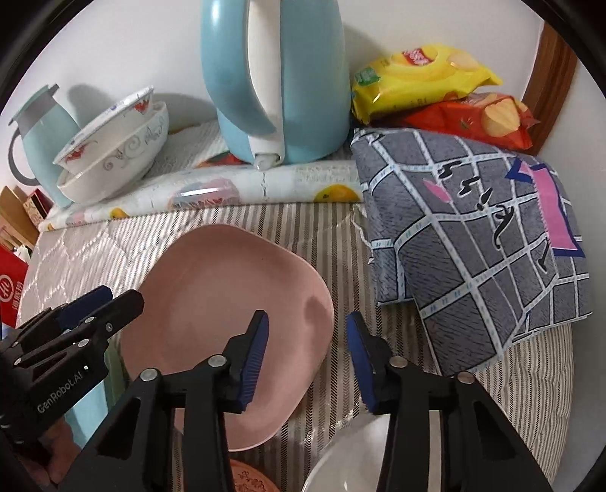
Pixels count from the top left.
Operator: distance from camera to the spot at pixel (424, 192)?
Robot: Depth: 12.8 cm.
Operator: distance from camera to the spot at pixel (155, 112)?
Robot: Depth: 21.2 cm.
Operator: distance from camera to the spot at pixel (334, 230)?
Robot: Depth: 19.4 cm.
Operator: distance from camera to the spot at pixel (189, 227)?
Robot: Depth: 20.5 cm.
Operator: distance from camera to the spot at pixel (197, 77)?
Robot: Depth: 23.9 cm.
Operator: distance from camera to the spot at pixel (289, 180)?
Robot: Depth: 18.6 cm.
